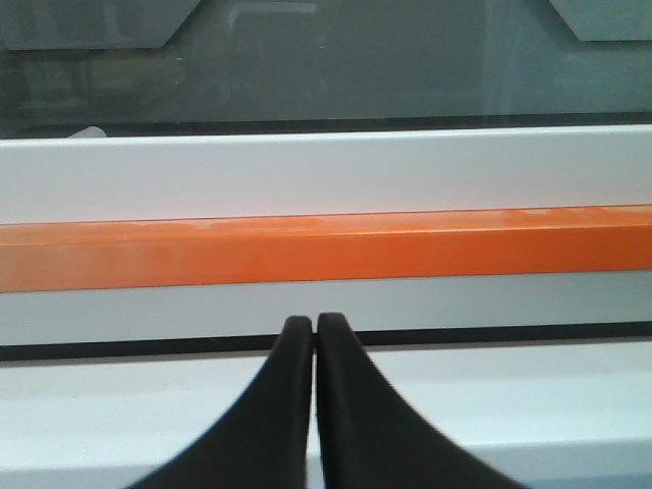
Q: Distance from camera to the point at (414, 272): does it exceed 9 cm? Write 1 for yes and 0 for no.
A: 1
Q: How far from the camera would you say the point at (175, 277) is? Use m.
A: approx. 0.208 m
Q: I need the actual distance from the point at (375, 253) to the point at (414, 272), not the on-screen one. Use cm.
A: approx. 2.0 cm
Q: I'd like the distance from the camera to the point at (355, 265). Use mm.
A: approx. 207 mm
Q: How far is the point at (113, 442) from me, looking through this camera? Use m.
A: approx. 0.208 m
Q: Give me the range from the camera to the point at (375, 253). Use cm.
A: approx. 20.5 cm
